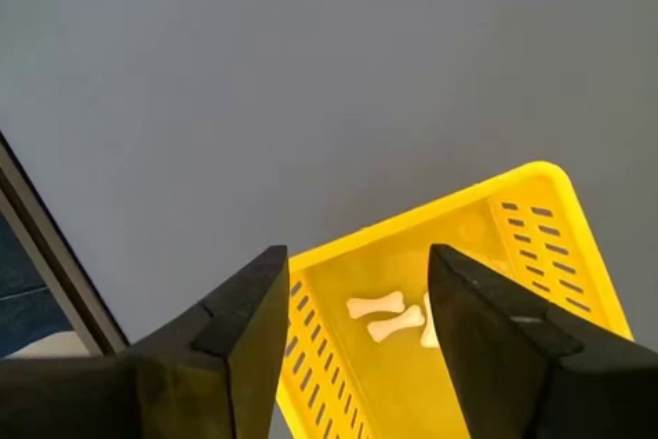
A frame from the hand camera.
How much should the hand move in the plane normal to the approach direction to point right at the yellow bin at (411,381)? 3.1 cm to the right and 10.0 cm down.
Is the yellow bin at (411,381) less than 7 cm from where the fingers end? No.
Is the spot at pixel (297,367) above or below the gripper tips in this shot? Below.
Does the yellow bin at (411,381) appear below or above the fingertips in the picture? Below.
